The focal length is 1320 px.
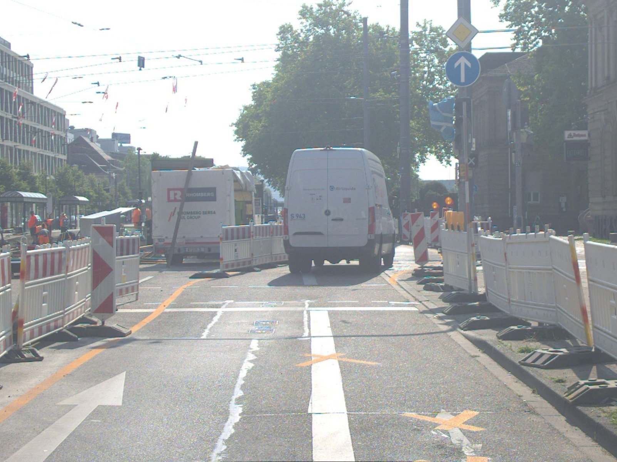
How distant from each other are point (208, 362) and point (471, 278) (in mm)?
9535

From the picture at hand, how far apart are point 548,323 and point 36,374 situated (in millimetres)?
6722

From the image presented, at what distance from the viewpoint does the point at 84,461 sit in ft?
25.5

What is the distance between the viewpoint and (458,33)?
72.8 ft

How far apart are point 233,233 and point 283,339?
61.4 ft

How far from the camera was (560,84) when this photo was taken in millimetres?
72493

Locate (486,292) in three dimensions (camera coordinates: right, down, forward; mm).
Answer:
(2684, 921, 19894)

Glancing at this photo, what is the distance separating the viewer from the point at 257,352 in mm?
13218

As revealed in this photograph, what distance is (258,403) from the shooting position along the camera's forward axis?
986 centimetres

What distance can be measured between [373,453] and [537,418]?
1945 millimetres

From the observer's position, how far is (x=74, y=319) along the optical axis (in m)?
14.7

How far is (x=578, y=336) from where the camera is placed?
1332 cm

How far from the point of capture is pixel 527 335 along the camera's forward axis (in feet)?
44.1

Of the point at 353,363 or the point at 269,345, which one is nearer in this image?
the point at 353,363

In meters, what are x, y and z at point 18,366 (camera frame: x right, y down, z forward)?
(-2.64, 1.23, 12.06)

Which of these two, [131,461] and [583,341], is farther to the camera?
[583,341]

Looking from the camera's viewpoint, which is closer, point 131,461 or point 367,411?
point 131,461

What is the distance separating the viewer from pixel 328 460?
7758mm

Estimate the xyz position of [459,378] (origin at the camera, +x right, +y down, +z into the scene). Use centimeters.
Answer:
(129, 125, 1125)

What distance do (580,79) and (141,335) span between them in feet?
198

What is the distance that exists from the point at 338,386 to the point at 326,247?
16339mm

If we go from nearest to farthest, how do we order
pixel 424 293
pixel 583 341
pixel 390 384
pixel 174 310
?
pixel 390 384 < pixel 583 341 < pixel 174 310 < pixel 424 293

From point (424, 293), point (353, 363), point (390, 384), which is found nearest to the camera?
point (390, 384)
